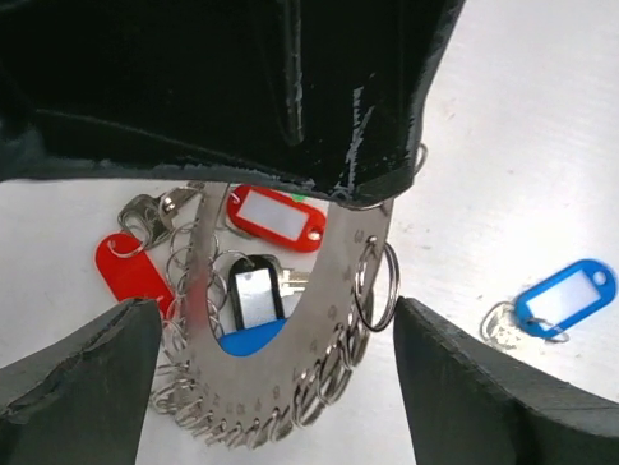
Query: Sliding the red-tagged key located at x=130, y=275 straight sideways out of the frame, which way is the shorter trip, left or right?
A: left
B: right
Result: A
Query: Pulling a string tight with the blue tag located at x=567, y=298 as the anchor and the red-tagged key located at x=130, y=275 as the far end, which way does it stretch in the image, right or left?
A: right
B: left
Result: B
